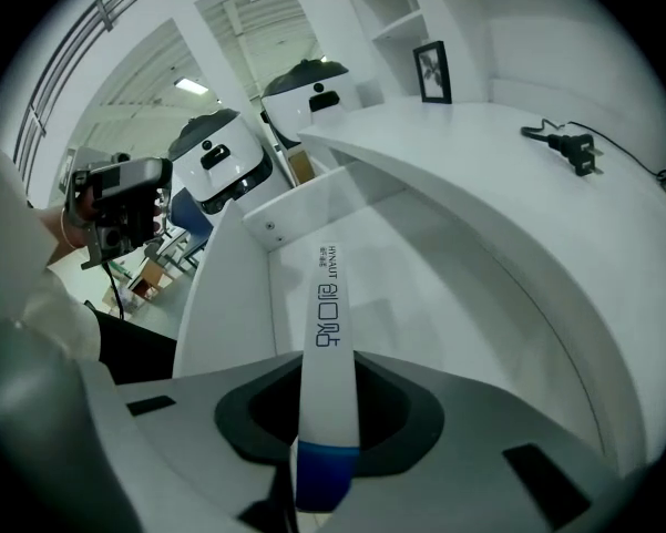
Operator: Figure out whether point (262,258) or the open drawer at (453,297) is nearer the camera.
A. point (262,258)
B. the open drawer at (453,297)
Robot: B.
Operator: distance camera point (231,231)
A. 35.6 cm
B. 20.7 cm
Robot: B.
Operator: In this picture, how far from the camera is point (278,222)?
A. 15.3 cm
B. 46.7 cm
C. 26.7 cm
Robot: C.
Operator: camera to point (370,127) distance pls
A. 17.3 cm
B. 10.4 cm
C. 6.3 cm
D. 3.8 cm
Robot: A.
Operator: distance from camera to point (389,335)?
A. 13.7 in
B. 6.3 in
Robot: B.
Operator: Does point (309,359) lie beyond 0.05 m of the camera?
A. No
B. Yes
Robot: B.
